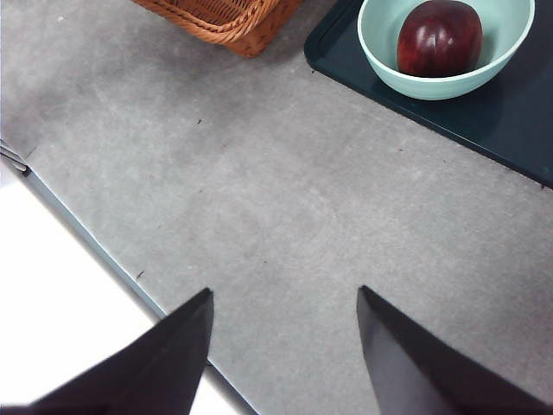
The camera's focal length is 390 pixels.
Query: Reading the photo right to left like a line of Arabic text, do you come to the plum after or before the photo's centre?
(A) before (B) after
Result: A
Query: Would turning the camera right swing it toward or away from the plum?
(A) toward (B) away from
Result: A
